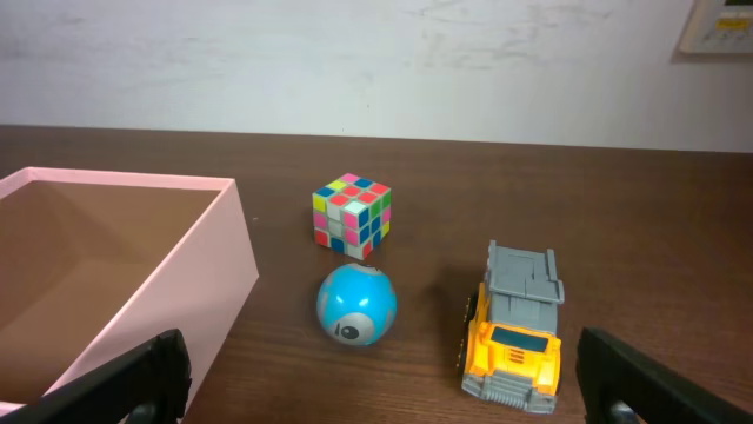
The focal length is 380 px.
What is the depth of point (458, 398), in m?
0.256
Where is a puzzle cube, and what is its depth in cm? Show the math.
Pixel: (354, 199)
Edge pixels: (313, 202), (389, 227)
Size in pixels = √((389 - 313)² + (227 - 202)²) = 80 px
Real size ≈ 8.1 cm
Depth = focal length · real size / size in pixels = 380 · 8.1 / 80 = 38.5 cm
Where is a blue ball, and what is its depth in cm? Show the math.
Pixel: (357, 302)
Edge pixels: (356, 264), (356, 344)
Size in pixels = 344 - 264 = 80 px
Real size ≈ 5.5 cm
Depth = focal length · real size / size in pixels = 380 · 5.5 / 80 = 26.1 cm
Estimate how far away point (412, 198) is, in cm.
46.2
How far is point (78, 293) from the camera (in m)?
0.334
